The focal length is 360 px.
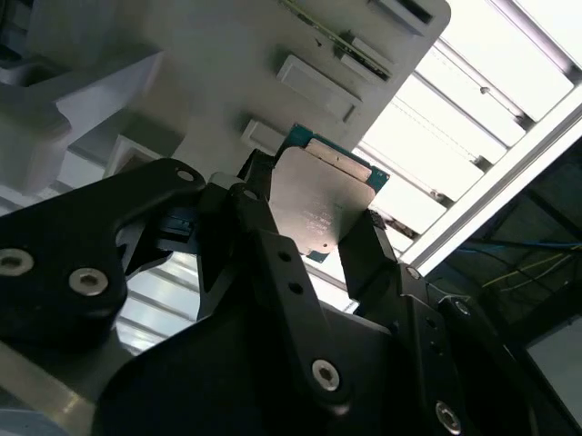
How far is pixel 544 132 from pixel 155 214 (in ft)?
0.938

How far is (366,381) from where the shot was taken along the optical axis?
0.074 meters

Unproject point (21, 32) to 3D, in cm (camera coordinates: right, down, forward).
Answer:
(-16.7, -11.4, 22.1)

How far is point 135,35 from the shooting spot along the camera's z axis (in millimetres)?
221

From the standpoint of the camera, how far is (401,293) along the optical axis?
10.9 centimetres

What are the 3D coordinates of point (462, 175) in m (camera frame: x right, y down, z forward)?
(0.136, -0.031, 0.282)

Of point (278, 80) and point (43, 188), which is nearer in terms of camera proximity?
point (43, 188)

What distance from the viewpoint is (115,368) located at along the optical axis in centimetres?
6.1

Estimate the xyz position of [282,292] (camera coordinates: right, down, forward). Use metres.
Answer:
(-0.002, 0.016, 0.077)

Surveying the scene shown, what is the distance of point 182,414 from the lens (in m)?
0.056

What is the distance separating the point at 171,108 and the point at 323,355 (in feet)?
0.728

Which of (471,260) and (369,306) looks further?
(471,260)

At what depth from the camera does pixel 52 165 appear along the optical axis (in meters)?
0.123

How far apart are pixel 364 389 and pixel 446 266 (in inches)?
54.54

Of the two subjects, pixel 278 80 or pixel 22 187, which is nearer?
pixel 22 187

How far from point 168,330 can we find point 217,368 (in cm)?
33.8

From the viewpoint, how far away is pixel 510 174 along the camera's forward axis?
0.921ft

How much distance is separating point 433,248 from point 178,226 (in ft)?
0.877

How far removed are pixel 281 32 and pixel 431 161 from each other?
0.145 metres

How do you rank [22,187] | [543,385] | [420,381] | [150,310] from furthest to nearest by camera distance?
[543,385], [150,310], [22,187], [420,381]

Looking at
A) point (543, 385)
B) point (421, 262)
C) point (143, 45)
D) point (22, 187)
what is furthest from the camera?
point (543, 385)

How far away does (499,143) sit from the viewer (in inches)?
10.58

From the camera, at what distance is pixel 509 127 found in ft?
0.862
